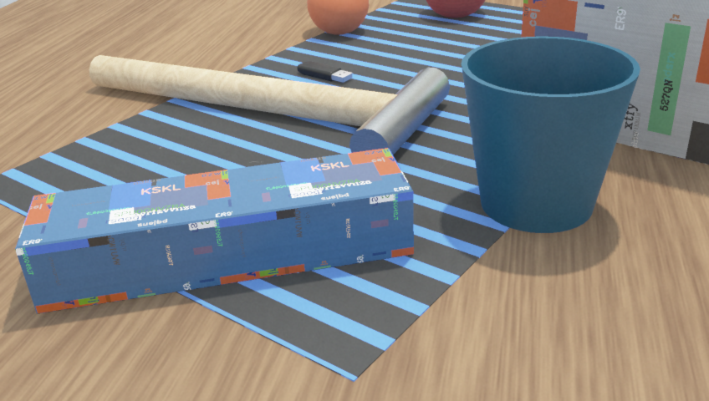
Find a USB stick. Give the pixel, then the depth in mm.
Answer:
(323,72), 586 mm

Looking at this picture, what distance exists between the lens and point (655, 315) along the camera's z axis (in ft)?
1.071

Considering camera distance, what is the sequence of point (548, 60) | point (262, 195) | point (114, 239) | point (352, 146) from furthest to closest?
point (352, 146) > point (548, 60) > point (262, 195) > point (114, 239)

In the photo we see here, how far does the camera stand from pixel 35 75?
63.5 cm

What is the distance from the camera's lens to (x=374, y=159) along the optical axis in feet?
1.258

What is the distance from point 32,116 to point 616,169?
41.7 centimetres

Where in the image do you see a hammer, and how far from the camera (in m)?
(288, 97), 0.514 m

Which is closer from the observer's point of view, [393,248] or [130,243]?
[130,243]

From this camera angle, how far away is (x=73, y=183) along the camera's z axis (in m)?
0.459

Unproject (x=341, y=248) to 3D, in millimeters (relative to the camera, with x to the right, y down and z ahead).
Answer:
(-6, 24, 363)

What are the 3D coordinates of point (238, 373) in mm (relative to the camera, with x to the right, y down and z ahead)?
(-48, 72, 307)

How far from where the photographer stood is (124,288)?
0.349 metres

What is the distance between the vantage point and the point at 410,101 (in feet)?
1.580

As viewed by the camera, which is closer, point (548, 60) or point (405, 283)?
point (405, 283)

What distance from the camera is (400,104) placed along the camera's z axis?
0.475 m

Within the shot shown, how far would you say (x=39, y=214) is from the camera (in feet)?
1.153

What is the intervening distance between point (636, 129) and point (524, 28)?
0.310ft

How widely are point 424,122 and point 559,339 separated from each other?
0.754 ft

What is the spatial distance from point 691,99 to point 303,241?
244 mm
